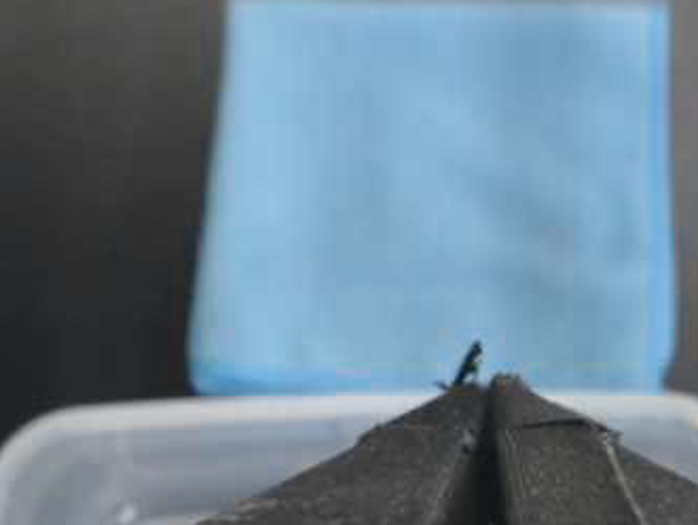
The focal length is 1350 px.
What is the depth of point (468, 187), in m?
0.446
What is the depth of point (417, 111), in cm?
45.7
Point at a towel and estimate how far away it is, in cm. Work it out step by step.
Pixel: (434, 193)
Edges: (208, 191), (671, 191)
Apparent size = 671 - 208 = 463 px
True size ~ 15.4 cm
Distance from the camera = focal length * true size / apparent size = 1350 * 15.4 / 463 = 44.9 cm
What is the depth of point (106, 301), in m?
0.446
